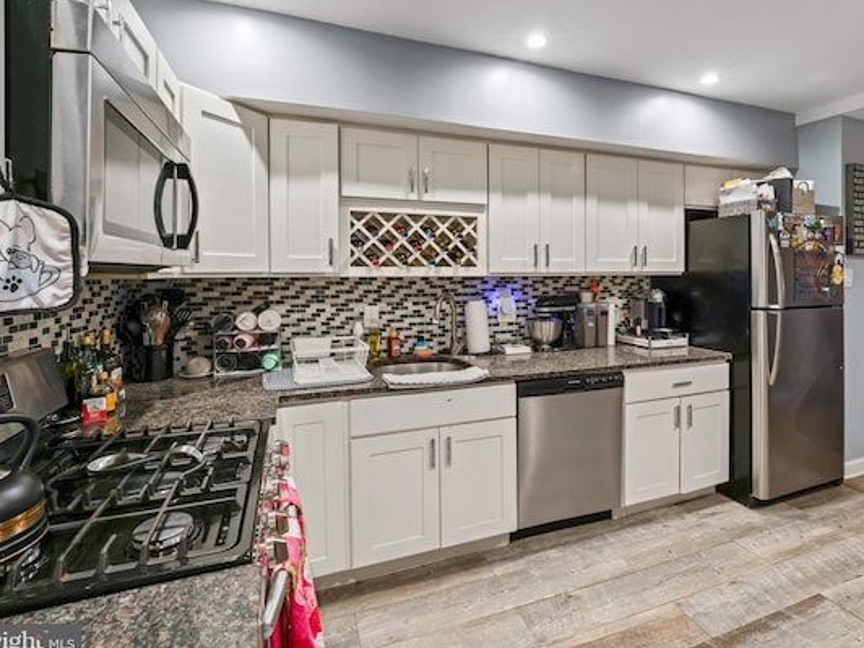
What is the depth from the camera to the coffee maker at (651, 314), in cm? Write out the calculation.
Opposite edges: (649, 289), (649, 333)
Physical span across the view ≈ 28.9 cm
Apparent span = 333 - 289 = 44 px
Focal length ≈ 490 px
Depth = focal length · physical span / apparent span = 490 · 28.9 / 44 = 321.8 cm
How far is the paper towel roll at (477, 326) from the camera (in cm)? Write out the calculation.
Opposite edges: (476, 299), (479, 354)
Physical span across the view ≈ 31.8 cm
Apparent span = √((479 - 476)² + (354 - 299)²) = 55 px
Depth = focal length · physical span / apparent span = 490 · 31.8 / 55 = 283.3 cm
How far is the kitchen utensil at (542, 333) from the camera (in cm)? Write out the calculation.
Opposite edges: (526, 327), (562, 327)
Physical span across the view ≈ 22.4 cm
Apparent span = 562 - 526 = 36 px
Depth = focal length · physical span / apparent span = 490 · 22.4 / 36 = 304.9 cm
